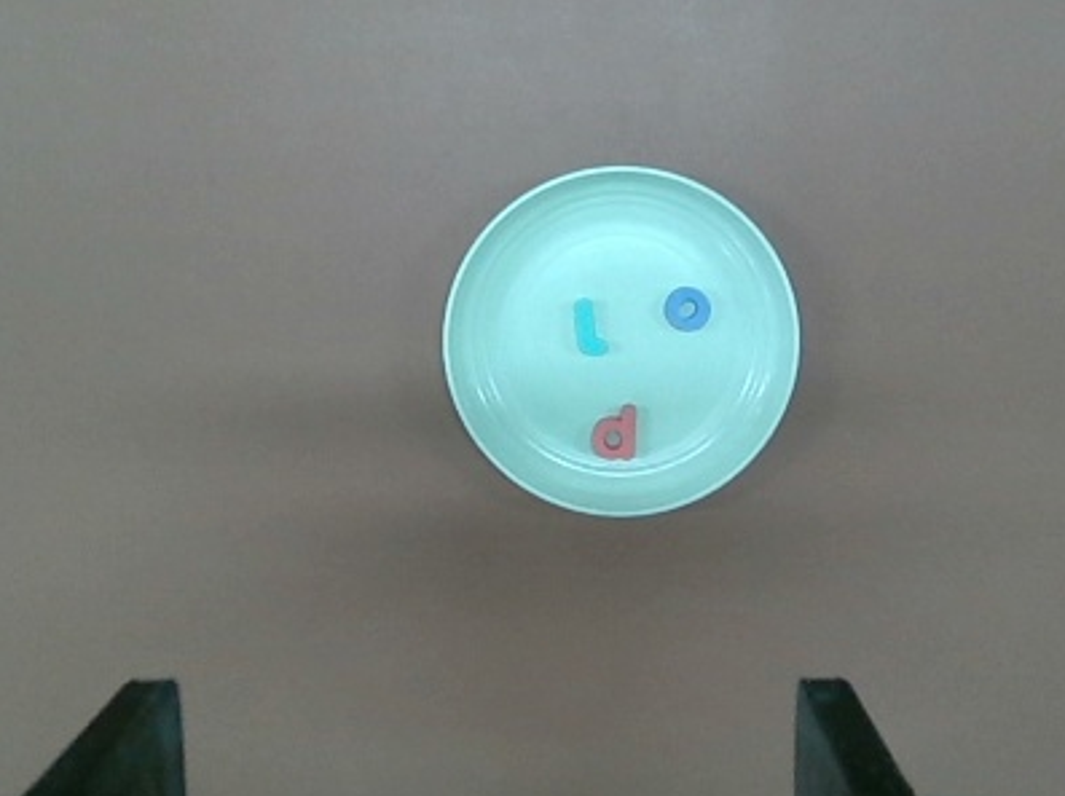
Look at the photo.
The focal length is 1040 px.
What does the green plate measure across? Tell me briefly.

Close to 19.6 cm.

